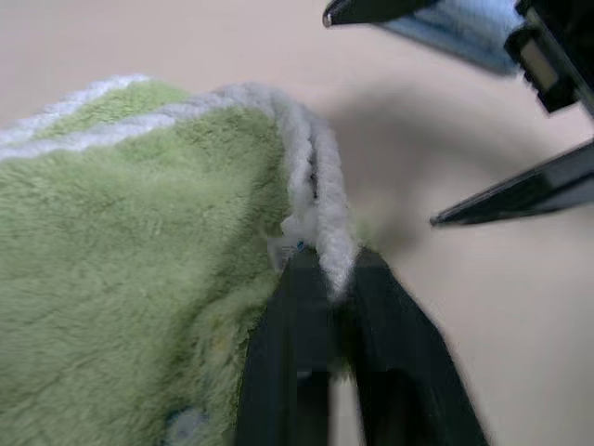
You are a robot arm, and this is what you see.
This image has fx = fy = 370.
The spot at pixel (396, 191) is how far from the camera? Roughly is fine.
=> Roughly 19 centimeters from the viewpoint.
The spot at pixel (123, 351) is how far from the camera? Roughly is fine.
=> Roughly 8 centimeters from the viewpoint.
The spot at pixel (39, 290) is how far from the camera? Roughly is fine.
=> Roughly 8 centimeters from the viewpoint.
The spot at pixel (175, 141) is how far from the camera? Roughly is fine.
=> Roughly 11 centimeters from the viewpoint.
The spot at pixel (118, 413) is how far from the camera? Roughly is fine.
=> Roughly 7 centimeters from the viewpoint.
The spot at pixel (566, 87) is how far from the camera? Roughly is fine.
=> Roughly 13 centimeters from the viewpoint.
